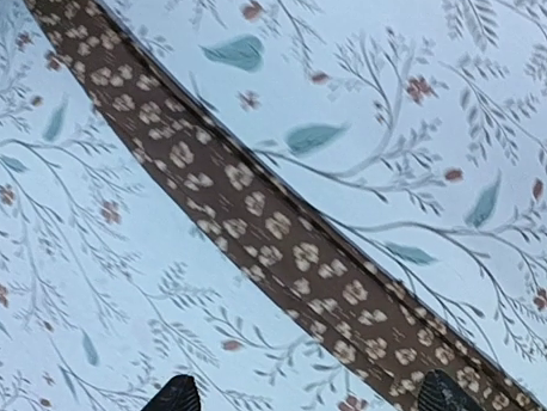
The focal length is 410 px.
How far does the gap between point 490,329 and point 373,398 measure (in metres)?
0.08

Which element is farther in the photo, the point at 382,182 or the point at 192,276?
the point at 192,276

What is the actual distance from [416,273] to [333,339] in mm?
56

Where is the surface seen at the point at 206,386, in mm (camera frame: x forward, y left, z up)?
(227, 42, -108)

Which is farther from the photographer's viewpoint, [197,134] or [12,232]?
[12,232]

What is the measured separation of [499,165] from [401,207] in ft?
0.19

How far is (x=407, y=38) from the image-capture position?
0.620 feet

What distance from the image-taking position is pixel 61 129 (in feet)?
0.74

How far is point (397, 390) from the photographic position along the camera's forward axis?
0.675ft

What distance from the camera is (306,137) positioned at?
0.20 metres

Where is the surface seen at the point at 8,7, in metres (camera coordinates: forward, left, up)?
(0.226, 0.192, 0.136)

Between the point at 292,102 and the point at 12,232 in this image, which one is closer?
the point at 292,102

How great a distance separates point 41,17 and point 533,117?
0.30 metres

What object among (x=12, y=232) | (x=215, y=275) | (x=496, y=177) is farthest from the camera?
(x=12, y=232)

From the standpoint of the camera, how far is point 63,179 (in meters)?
0.23

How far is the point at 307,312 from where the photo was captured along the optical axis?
20.9 cm

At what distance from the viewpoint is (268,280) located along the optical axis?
21.1 cm

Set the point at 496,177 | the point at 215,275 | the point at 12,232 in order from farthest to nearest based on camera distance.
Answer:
the point at 12,232 → the point at 215,275 → the point at 496,177

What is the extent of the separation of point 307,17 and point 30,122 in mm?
184

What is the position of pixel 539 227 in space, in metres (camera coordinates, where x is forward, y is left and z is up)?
(0.187, -0.143, -0.014)

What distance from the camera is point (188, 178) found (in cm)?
20.9

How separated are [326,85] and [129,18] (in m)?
0.12

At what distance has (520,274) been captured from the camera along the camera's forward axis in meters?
0.19
